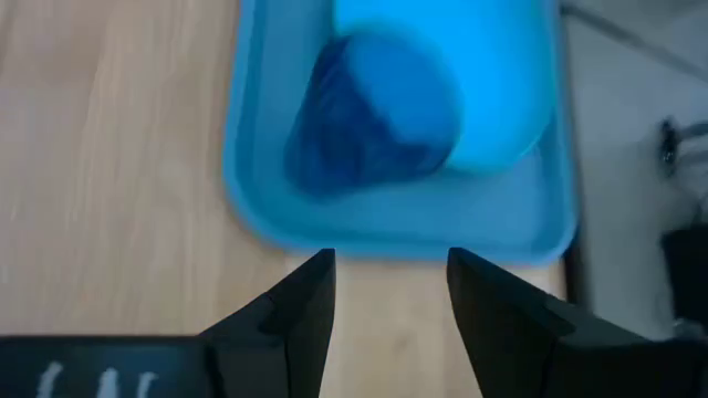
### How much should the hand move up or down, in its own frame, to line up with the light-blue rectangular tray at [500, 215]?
0.09 metres down

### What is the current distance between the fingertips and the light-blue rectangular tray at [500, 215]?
0.29 metres

